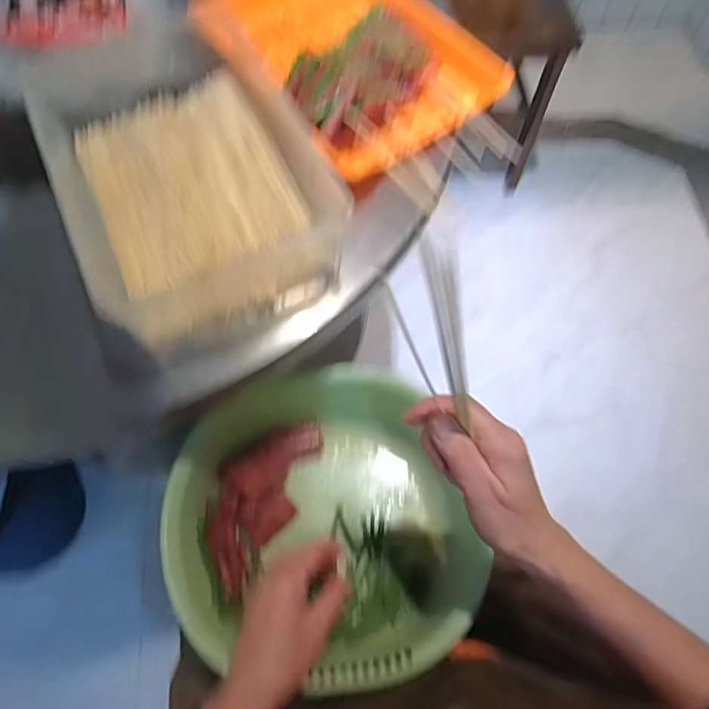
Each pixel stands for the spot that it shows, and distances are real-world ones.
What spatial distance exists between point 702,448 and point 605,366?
0.851 feet

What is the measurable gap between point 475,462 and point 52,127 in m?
0.447

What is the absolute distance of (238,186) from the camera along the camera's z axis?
48.0cm

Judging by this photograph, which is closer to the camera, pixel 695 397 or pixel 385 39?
pixel 385 39

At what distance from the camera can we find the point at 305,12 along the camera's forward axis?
0.583m

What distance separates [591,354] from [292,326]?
0.915 meters

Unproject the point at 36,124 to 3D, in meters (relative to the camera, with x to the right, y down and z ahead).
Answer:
(-0.259, -0.187, 0.424)

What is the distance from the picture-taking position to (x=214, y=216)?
47.3 cm

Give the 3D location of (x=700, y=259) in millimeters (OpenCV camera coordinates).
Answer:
(864, -238, 1304)

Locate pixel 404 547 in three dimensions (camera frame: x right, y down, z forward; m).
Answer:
(0.052, 0.199, 0.539)

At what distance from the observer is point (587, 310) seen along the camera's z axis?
1254 mm

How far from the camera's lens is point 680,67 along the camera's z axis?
5.326ft

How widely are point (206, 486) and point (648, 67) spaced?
6.332 feet

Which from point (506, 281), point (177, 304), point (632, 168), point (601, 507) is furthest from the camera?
point (632, 168)

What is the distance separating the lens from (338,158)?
1.580 feet

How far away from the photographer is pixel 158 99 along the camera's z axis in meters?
0.518

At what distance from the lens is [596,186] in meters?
1.414

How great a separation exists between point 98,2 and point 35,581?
1028 mm

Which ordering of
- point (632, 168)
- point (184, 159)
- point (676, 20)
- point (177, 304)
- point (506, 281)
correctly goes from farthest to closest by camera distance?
point (676, 20)
point (632, 168)
point (506, 281)
point (184, 159)
point (177, 304)

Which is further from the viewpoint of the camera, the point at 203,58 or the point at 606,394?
the point at 606,394

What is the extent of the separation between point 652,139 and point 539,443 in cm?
102.3

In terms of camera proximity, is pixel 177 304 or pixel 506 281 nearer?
pixel 177 304

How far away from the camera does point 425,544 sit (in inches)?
21.18
